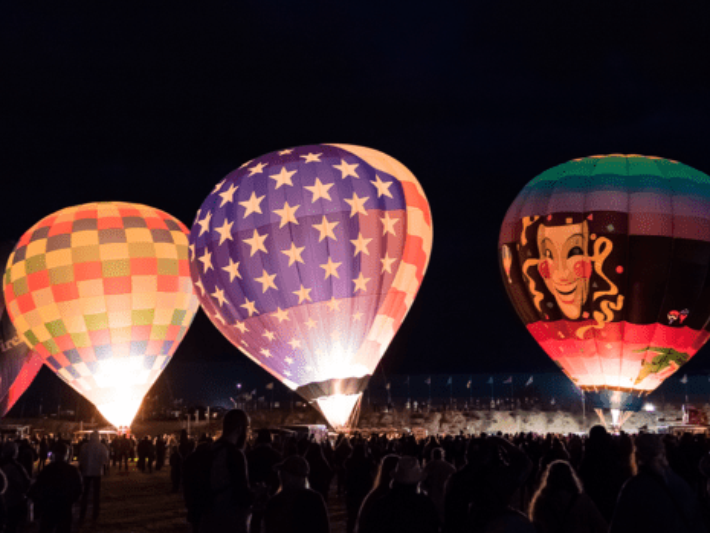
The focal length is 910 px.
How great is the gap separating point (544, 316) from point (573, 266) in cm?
215

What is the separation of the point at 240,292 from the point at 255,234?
1.90 m

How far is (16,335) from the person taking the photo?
41415mm

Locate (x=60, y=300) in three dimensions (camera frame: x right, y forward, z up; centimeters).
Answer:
(-1014, 3174, -114)

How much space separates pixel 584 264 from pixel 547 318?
2.32m

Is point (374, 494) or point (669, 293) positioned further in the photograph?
point (669, 293)

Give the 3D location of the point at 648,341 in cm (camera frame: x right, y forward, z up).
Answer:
(835, 2587, -212)

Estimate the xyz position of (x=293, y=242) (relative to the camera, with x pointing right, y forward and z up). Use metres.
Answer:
(-1.74, 25.96, 0.70)

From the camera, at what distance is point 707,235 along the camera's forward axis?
2588 cm

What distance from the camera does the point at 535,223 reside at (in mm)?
27091

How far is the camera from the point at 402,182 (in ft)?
92.9

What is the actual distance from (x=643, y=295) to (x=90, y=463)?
15.7 m

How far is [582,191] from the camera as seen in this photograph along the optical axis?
86.1ft

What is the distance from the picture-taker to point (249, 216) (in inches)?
1055

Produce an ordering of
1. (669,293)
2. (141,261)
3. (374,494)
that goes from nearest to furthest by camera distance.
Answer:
(374,494) → (669,293) → (141,261)

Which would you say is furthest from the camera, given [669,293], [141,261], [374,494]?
[141,261]

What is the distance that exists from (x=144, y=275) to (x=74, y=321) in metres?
2.80

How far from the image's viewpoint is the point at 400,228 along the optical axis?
27.3m

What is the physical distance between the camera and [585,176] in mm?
26735

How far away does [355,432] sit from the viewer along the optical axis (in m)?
32.2

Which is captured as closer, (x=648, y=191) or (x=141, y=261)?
(x=648, y=191)

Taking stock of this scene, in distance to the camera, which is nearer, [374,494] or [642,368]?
[374,494]

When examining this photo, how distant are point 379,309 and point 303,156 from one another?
203 inches
